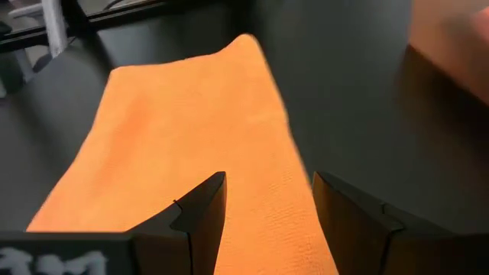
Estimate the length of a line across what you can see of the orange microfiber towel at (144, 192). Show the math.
Physical size ≈ 21.0 cm
Edges: (31, 222), (296, 152)
Size in pixels = √((296 − 31)² + (222 − 152)²) = 274 px
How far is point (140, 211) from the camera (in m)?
0.18
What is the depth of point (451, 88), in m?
0.21
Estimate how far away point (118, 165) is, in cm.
21.7
